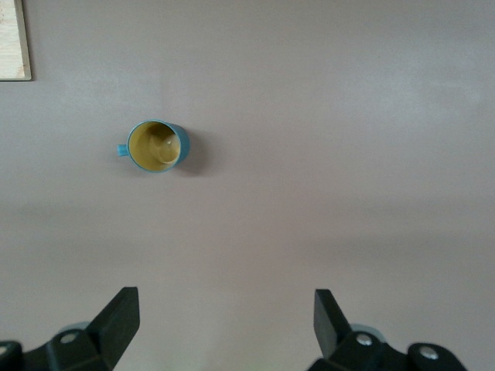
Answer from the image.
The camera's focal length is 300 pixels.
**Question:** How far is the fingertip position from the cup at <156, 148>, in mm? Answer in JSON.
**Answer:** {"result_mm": 441}

